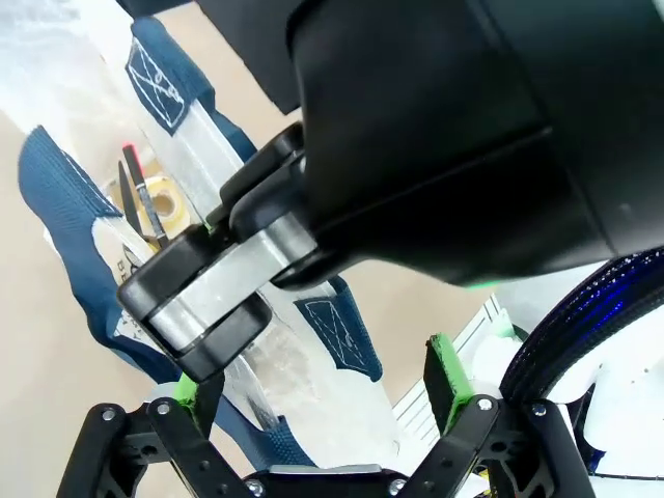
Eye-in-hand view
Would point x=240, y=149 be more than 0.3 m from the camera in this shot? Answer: No.
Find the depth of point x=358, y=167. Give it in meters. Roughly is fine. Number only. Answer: 0.06
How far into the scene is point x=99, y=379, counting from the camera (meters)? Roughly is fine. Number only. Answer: 0.31
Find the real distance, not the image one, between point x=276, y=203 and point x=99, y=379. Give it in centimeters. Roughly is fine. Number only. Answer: 36
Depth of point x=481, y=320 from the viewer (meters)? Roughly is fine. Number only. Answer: 0.74
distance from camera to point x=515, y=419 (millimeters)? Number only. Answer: 93
